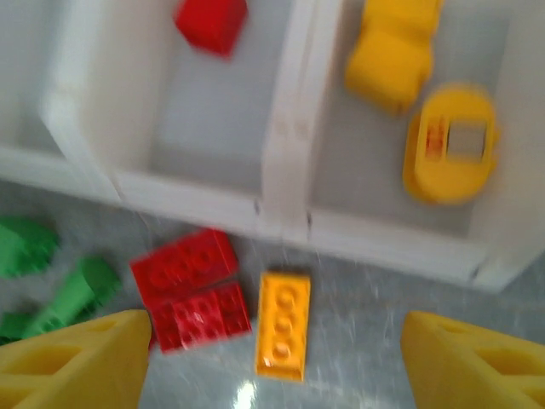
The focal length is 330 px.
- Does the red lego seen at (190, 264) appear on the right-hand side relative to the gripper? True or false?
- false
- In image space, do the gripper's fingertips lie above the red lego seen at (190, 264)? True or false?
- False.
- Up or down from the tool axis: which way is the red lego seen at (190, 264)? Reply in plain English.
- For pointing at the red lego seen at (190, 264), the required vertical shift in the gripper's own frame is down.
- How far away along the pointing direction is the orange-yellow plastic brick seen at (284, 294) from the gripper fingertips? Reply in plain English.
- The approach-axis offset between the TCP and the orange-yellow plastic brick seen at (284, 294) is 97 mm.
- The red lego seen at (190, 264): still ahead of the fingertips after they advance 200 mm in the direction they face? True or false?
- false
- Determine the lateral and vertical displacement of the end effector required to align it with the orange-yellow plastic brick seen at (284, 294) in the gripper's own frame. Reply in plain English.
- The sideways and vertical offset from the gripper's axis to the orange-yellow plastic brick seen at (284, 294) is 5 mm to the right and 74 mm down.
